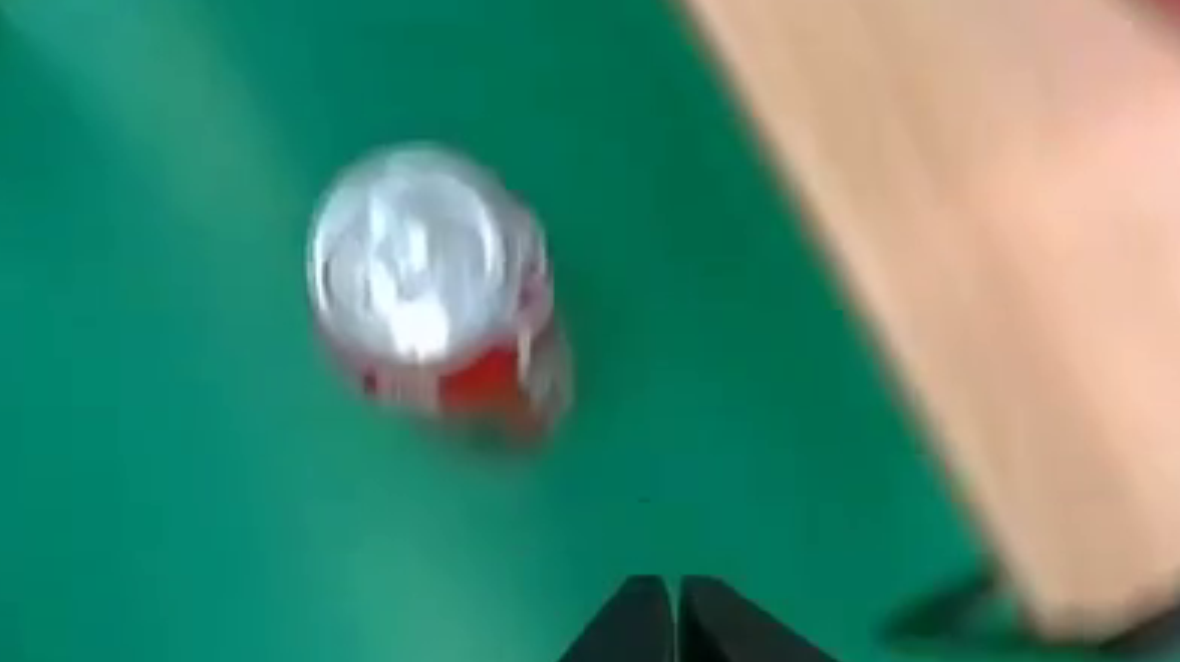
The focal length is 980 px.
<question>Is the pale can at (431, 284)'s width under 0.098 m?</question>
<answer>Yes</answer>
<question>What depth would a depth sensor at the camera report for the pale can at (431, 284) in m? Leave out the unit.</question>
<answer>0.242</answer>
